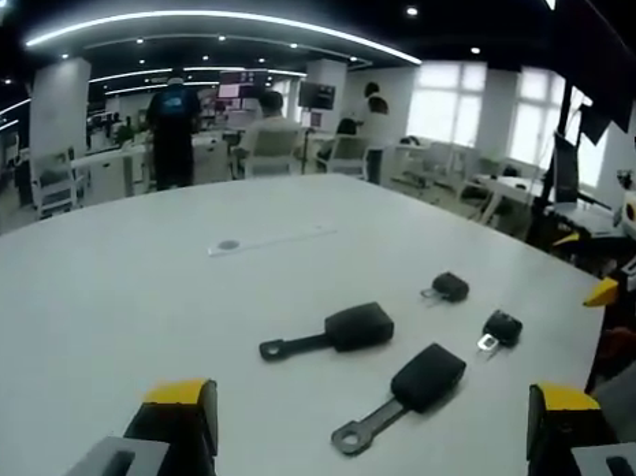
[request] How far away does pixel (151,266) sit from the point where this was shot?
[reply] Looks like 46.7cm.
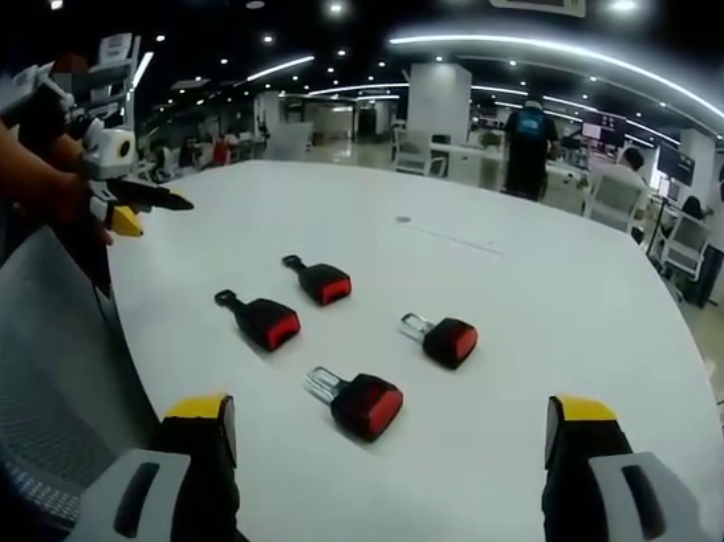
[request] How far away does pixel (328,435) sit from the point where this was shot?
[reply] Looks like 20.7cm.
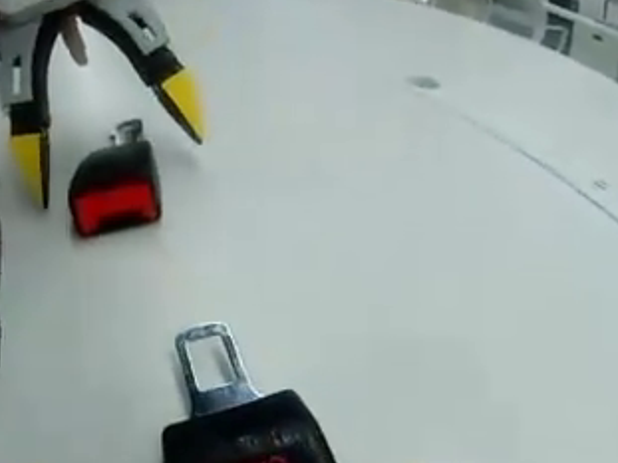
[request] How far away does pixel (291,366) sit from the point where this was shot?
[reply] Looks like 16.2cm.
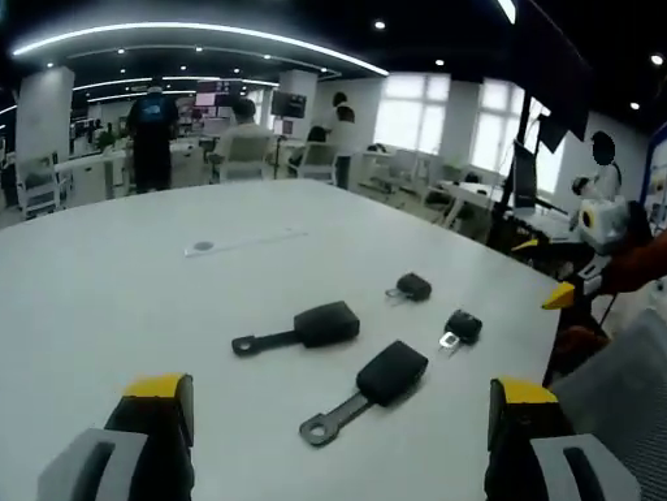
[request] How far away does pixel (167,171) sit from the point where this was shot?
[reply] Looks like 229.4cm.
